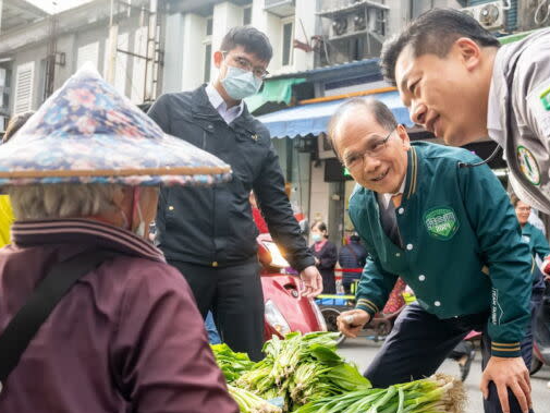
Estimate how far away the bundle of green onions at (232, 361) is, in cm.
292.6
